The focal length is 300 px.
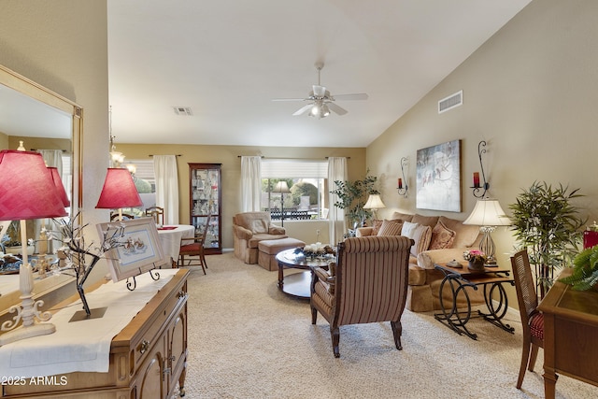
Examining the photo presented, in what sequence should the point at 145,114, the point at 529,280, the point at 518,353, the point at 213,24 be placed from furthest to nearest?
1. the point at 145,114
2. the point at 213,24
3. the point at 518,353
4. the point at 529,280

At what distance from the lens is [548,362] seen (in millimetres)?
1317

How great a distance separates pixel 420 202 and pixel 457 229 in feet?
3.88

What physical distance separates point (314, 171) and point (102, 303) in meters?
6.06

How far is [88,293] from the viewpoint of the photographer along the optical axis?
1512 millimetres

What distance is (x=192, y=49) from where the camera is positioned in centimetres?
355

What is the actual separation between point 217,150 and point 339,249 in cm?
507

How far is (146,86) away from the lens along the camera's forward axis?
4227mm

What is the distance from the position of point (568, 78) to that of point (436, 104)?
1966 mm

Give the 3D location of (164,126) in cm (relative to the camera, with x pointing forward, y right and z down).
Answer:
(565, -250, -136)

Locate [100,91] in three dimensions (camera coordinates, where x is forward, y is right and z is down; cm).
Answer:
(208, -137, -75)

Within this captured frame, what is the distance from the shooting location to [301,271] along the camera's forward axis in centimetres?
506

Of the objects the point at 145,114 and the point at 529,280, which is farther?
the point at 145,114

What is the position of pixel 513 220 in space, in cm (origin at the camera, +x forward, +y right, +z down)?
(310, 219, 21)

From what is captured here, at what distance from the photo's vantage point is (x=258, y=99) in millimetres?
4836

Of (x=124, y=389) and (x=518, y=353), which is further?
(x=518, y=353)

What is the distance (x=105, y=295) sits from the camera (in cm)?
147

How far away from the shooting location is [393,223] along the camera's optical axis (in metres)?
4.82

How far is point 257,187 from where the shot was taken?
267 inches

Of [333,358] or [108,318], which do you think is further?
[333,358]

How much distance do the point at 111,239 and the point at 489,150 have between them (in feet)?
13.3

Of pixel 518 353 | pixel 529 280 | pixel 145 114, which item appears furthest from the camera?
pixel 145 114

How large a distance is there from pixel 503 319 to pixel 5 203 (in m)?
4.11
